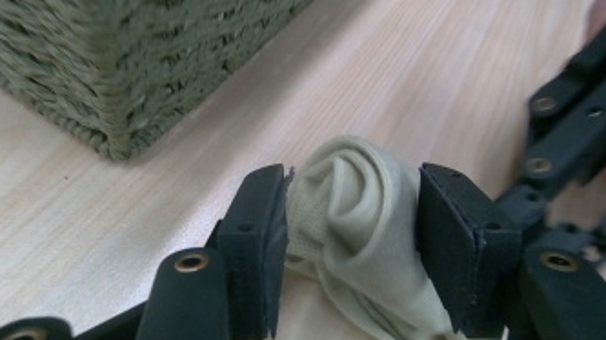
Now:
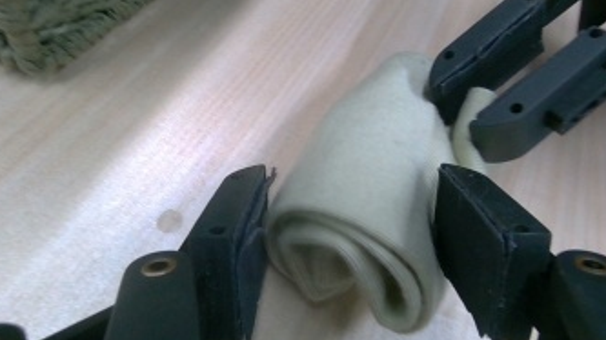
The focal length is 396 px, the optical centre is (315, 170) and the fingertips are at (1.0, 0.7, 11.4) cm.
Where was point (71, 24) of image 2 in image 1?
[151, 120]
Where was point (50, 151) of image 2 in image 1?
[130, 224]
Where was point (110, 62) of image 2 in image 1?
[176, 148]
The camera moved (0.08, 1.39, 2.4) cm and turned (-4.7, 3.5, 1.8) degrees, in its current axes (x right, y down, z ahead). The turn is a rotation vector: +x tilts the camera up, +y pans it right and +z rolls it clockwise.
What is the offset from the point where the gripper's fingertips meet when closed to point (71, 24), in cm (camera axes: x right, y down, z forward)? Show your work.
In image 1: (151, 120)
Lens distortion: small
Corrected for the turn = (151, 120) rotated by (4.7, -3.5, -1.8) degrees = (117, 90)
Disparity in y = 90 - 24 = 66 px
Pixels from centre = 90 - 170 = -80 px
Depth = (focal length * move down - pixels from centre * move ahead) / disparity = (396 * 1.39 - (-80) * 2.4) / 66 = (550.44 - (-192)) / 66 = 742.44 / 66 = 11.2 cm
Right of the camera = (x - centre x) * depth / focal length = (71 - 315) * 11.2 / 396 = -6.9 cm
Down from the camera = (y - centre y) * depth / focal length = (24 - 170) * 11.2 / 396 = -4.1 cm
Offset = (right, down, depth) - fingertips = (-6.9, -4.1, 11.2) - (1.0, 0.7, 11.4) = (-7.9, -4.8, -0.2) cm
Between the fingers? no
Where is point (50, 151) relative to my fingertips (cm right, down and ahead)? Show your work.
In image 1: (130, 224)
Lens distortion: small
Corrected for the turn = (130, 224) rotated by (4.7, -3.5, -1.8) degrees = (103, 199)
Disparity in x = 103 - 50 = 53 px
Pixels from centre = 103 - 315 = -212 px
Depth = (focal length * move right - pixels from centre * move ahead) / disparity = (396 * 0.08 - (-212) * 2.4) / 53 = (31.68 - (-508.8)) / 53 = 540.48 / 53 = 10.2 cm
Right of the camera = (x - centre x) * depth / focal length = (50 - 315) * 10.2 / 396 = -6.8 cm
Down from the camera = (y - centre y) * depth / focal length = (151 - 170) * 10.2 / 396 = -0.5 cm
Offset = (right, down, depth) - fingertips = (-6.8, -0.5, 10.2) - (1.0, 0.7, 11.4) = (-7.8, -1.2, -1.2) cm
Between the fingers? no
